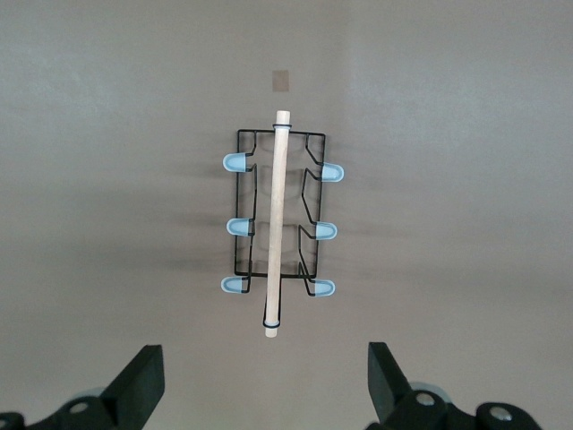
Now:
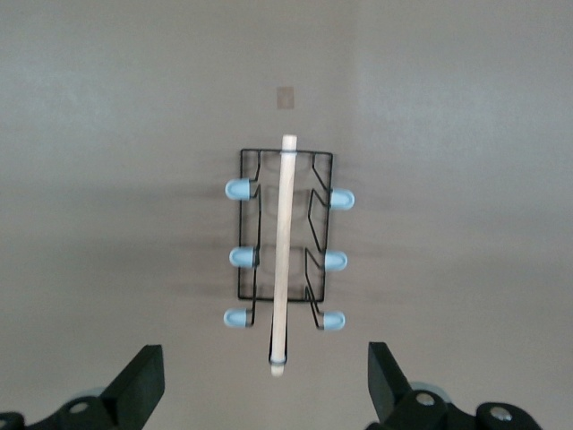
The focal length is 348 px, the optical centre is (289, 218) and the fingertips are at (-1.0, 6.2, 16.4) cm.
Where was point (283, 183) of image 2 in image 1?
[277, 154]
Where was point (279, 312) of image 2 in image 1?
[273, 276]
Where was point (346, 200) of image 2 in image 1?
[337, 173]
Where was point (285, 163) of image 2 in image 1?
[278, 136]
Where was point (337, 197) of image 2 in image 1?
[328, 170]
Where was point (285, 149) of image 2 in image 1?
[278, 123]
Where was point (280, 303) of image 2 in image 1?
[274, 268]
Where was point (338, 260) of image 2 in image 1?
[329, 230]
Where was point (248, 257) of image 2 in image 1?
[244, 227]
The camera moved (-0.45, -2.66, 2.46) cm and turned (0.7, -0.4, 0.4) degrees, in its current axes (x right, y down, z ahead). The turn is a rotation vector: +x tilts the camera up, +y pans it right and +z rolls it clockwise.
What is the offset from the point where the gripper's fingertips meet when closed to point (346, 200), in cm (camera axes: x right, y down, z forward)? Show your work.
Same point in image 1: (337, 173)
Lens distortion: small
Corrected for the turn = (337, 173) rotated by (-0.7, 0.4, -0.4) degrees = (339, 177)
Shift in y = 177 - 200 = -23 px
Pixels from centre = 177 - 218 = -41 px
Depth = (focal length * move down - pixels from centre * move ahead) / shift = (348 * (-2.66) - (-41) * 2.46) / (-23) = (-925.68 - (-100.86)) / (-23) = -824.82 / (-23) = 35.9 cm
Right of the camera = (x - centre x) * depth / focal length = (346 - 289) * 35.9 / 348 = 5.9 cm
Down from the camera = (y - centre y) * depth / focal length = (200 - 218) * 35.9 / 348 = -1.9 cm
Offset = (right, down, depth) - fingertips = (5.9, -1.9, 35.9) - (-1.0, 6.2, 16.4) = (6.9, -8.1, 19.5) cm
Is that point where the fingertips would close? no
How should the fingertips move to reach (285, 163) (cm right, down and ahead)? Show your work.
Same point in image 1: (278, 136)
Lens distortion: small
Corrected for the turn = (278, 136) rotated by (-0.7, 0.4, -0.4) degrees = (280, 141)
Shift in y = 141 - 163 = -22 px
Pixels from centre = 141 - 218 = -77 px
Depth = (focal length * move down - pixels from centre * move ahead) / shift = (348 * (-2.66) - (-77) * 2.46) / (-22) = (-925.68 - (-189.42)) / (-22) = -736.26 / (-22) = 33.5 cm
Right of the camera = (x - centre x) * depth / focal length = (285 - 289) * 33.5 / 348 = -0.4 cm
Down from the camera = (y - centre y) * depth / focal length = (163 - 218) * 33.5 / 348 = -5.3 cm
Offset = (right, down, depth) - fingertips = (-0.4, -5.3, 33.5) - (-1.0, 6.2, 16.4) = (0.6, -11.5, 17.1) cm
Is that point where the fingertips would close? no
